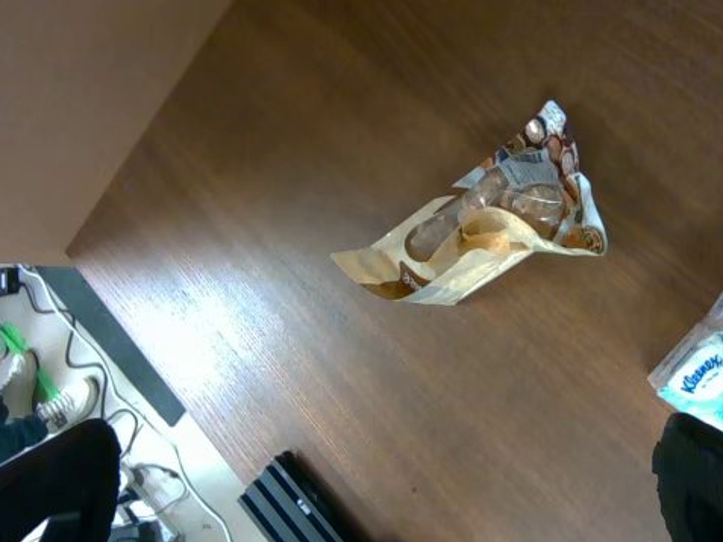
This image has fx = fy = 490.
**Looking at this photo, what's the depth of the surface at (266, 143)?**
Roughly 0.495m from the viewpoint.

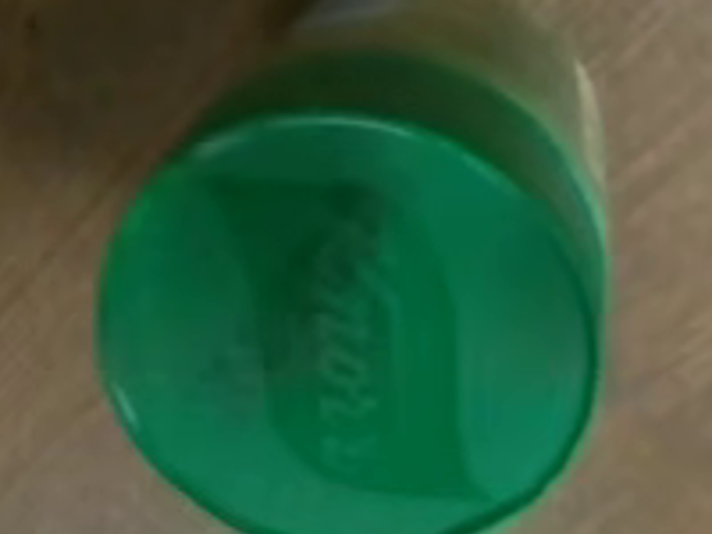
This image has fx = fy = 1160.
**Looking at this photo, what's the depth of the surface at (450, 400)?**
Roughly 0.146m from the viewpoint.

